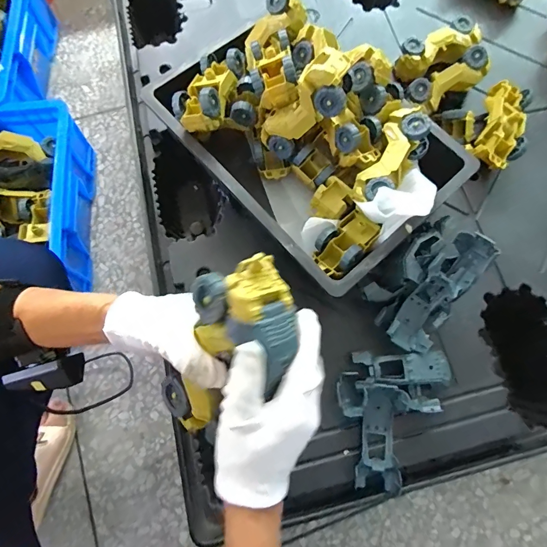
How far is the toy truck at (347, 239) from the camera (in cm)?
52.2
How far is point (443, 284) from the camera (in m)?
0.48
